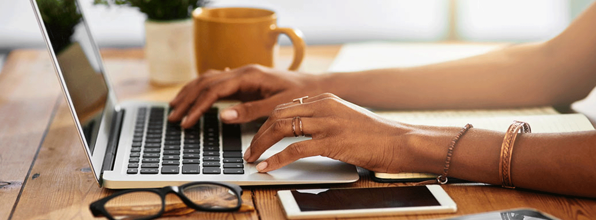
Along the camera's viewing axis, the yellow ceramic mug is 41.0 inches out.
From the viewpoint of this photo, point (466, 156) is 30.7 inches away.
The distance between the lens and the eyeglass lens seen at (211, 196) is 28.9 inches.
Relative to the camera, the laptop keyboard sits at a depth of 33.8 inches.
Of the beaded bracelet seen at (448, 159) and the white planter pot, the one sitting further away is the white planter pot.
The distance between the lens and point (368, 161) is 31.2 inches.
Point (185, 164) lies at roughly 31.7 inches from the camera.
